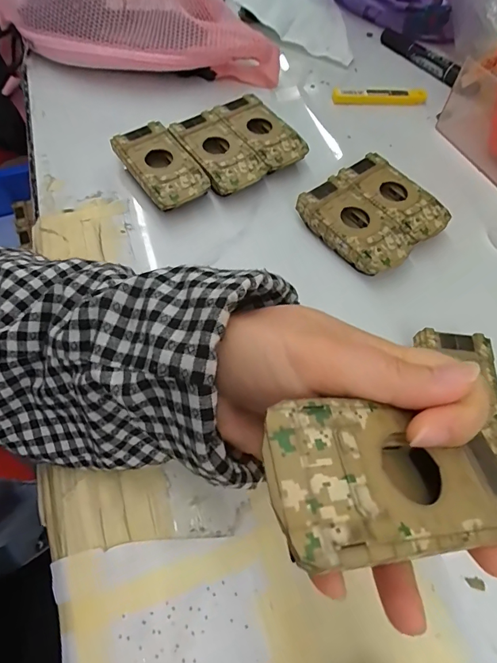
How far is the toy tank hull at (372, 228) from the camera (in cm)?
34.0
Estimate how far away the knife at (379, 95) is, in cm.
44.7
